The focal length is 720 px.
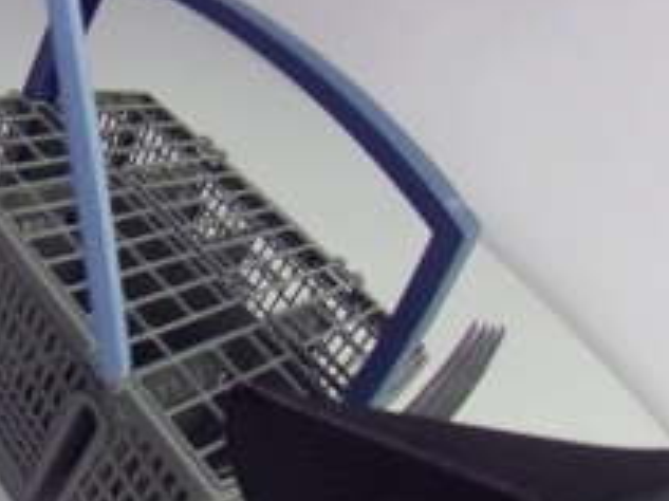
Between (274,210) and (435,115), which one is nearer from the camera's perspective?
(274,210)

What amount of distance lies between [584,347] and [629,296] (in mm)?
69

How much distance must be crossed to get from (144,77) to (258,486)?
25.86 inches

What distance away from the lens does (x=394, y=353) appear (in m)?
0.25

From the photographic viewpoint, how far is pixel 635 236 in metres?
0.71

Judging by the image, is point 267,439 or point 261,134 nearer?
point 267,439

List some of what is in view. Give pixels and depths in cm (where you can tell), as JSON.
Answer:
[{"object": "basket", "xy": [277, 286], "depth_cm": 32.1}, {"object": "blue utensil", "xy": [71, 58]}]

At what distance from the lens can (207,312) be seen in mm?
277

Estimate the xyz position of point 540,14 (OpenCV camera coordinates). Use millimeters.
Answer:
(232, -232, 711)

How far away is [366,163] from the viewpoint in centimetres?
79.3

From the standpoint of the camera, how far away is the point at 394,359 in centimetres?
24.6

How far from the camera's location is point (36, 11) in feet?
2.33

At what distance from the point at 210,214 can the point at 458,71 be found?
516 mm

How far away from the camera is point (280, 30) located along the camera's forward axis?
0.848 feet

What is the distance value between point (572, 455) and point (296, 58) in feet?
0.67

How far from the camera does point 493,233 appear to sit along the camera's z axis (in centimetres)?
79.2

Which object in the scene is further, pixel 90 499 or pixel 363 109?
pixel 90 499

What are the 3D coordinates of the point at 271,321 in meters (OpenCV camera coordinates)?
(-0.025, 0.028, 0.290)
